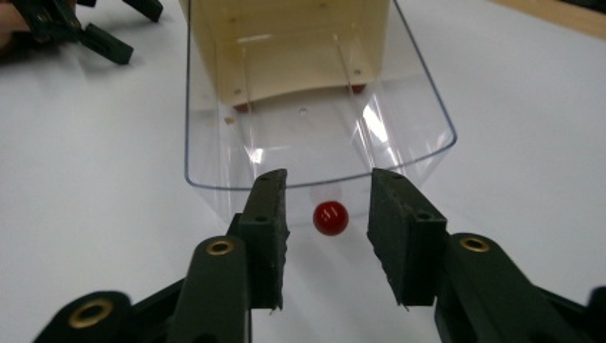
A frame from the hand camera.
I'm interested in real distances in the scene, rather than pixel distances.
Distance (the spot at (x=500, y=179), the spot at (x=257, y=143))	6.4 inches.
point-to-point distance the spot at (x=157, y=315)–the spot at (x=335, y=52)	9.9 inches.
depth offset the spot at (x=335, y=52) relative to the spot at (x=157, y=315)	8.2 inches.
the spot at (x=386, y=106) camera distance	9.6 inches.
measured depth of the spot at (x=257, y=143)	9.0 inches.
